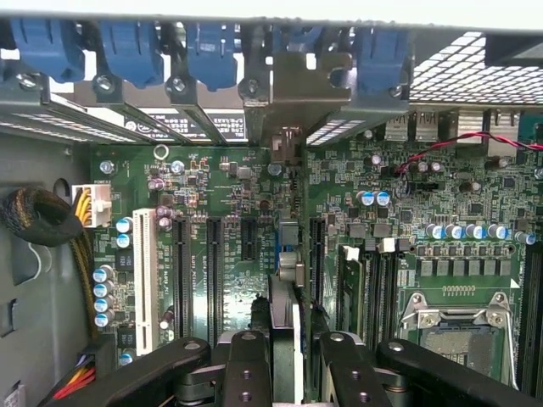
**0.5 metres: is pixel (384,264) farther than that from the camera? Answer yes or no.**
No

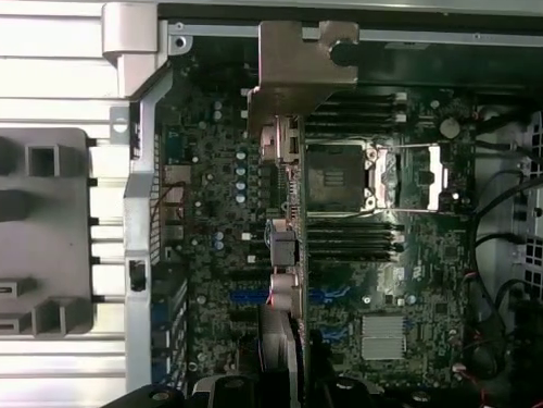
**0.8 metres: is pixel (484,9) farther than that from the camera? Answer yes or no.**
No

